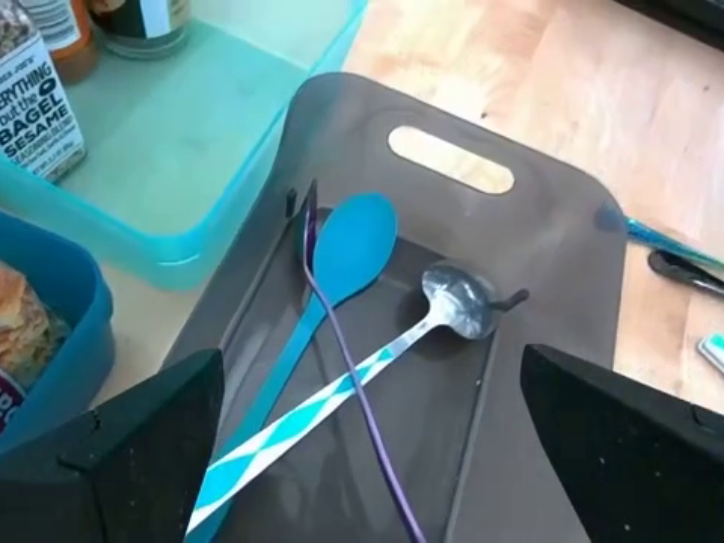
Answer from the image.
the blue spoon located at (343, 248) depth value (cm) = 24.1
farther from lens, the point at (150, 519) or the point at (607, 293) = point at (607, 293)
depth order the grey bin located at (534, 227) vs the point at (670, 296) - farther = point at (670, 296)
